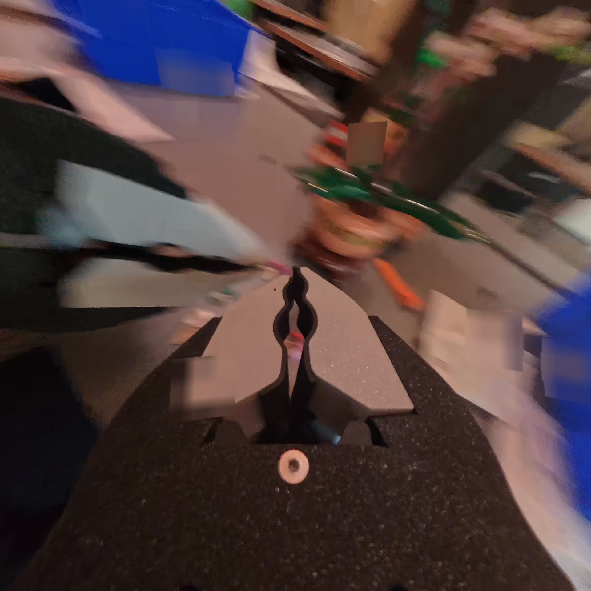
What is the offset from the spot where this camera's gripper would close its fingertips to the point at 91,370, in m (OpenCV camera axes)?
(-0.119, 0.055, 0.004)

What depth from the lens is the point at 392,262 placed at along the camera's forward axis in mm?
323

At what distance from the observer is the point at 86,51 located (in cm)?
34.1

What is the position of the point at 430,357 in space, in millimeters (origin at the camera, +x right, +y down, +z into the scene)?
(126, 58, 230)

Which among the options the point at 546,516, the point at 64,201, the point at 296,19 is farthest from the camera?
the point at 296,19

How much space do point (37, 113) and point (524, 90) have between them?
0.378 m

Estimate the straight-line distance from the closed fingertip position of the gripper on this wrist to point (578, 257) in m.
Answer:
4.335

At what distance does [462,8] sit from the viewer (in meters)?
0.264

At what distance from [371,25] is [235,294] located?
2.162 meters

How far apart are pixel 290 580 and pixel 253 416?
34 mm

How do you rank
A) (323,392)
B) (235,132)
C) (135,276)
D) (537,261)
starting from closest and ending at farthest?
(323,392)
(135,276)
(235,132)
(537,261)

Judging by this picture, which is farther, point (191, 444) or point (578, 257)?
point (578, 257)

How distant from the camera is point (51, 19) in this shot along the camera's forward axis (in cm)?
44.3

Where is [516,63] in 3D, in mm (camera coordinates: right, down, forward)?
(220, -231, 246)

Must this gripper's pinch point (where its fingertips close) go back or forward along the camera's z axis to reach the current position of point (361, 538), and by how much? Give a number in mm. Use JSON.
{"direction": "back", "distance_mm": 102}

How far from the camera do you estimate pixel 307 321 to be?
3.87 inches

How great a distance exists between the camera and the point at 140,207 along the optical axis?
0.100 m

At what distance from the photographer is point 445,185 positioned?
10.94 inches

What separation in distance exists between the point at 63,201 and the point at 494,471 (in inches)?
5.89

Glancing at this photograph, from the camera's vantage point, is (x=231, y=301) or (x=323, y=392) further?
(x=231, y=301)

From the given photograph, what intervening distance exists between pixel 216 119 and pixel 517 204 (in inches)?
82.25

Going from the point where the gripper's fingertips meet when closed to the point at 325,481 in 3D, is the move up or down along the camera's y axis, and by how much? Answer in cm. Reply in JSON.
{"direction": "down", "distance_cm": 4.6}

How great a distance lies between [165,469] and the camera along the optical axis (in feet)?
0.160

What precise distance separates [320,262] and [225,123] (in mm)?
341

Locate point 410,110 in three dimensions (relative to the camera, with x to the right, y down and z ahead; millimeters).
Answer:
(134, -216, 290)

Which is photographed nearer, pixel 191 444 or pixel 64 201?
pixel 191 444

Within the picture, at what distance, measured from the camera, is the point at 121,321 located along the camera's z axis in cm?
12.4
